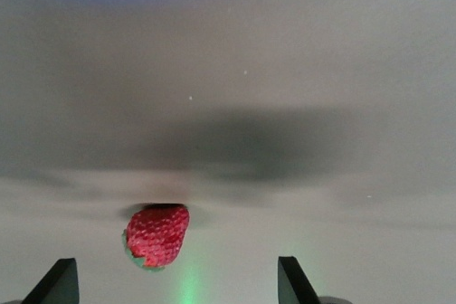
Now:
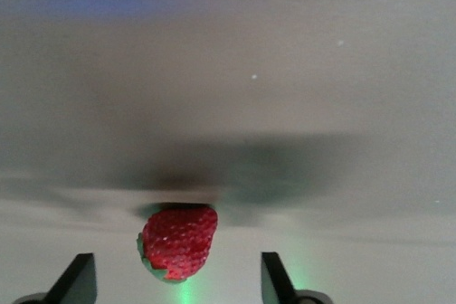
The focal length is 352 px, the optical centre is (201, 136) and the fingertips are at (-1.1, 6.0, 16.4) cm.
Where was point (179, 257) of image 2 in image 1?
[154, 246]
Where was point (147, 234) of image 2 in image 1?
[130, 229]
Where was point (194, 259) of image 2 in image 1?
[168, 248]
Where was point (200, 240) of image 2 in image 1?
[173, 233]
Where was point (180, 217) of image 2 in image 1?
[156, 214]
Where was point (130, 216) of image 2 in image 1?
[116, 216]
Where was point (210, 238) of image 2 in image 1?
[182, 232]
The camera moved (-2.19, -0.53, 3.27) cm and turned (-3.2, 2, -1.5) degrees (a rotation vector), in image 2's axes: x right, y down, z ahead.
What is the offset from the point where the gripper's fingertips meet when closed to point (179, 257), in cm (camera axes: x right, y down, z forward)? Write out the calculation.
Same point in image 1: (154, 246)
Lens distortion: small
With the camera's turn undone = (154, 246) rotated by (3.2, -2, 1.5) degrees = (140, 224)
Disparity in x = 140 − 179 = -39 px
Pixels from centre = 140 − 201 = -61 px
Depth = (focal length × move right − pixels from centre × move ahead) / disparity = (352 × (-2.19) − (-61) × 3.27) / (-39) = (-770.88 − (-199.47)) / (-39) = -571.41 / (-39) = 14.7 cm
Right of the camera = (x − centre x) × depth / focal length = (179 − 201) × 14.7 / 352 = -0.9 cm
Down from the camera = (y − centre y) × depth / focal length = (257 − 136) × 14.7 / 352 = 5.1 cm
From the fingertips = (right, down, depth) − fingertips = (-0.9, 5.1, 14.7) − (-1.1, 6.0, 16.4) = (0.2, -0.9, -1.7) cm
Would closing now pinch that exact spot? maybe
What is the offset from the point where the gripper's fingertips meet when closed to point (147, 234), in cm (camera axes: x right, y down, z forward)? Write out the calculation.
Same point in image 1: (130, 229)
Lens distortion: small
With the camera's turn undone = (130, 229) rotated by (3.2, -2, 1.5) degrees = (116, 207)
Disparity in x = 116 − 147 = -31 px
Pixels from centre = 116 − 201 = -85 px
Depth = (focal length × move right − pixels from centre × move ahead) / disparity = (352 × (-2.19) − (-85) × 3.27) / (-31) = (-770.88 − (-277.95)) / (-31) = -492.93 / (-31) = 15.9 cm
Right of the camera = (x − centre x) × depth / focal length = (147 − 201) × 15.9 / 352 = -2.4 cm
Down from the camera = (y − centre y) × depth / focal length = (234 − 136) × 15.9 / 352 = 4.4 cm
From the fingertips = (right, down, depth) − fingertips = (-2.4, 4.4, 15.9) − (-1.1, 6.0, 16.4) = (-1.3, -1.6, -0.5) cm
Would closing now pinch that exact spot? maybe
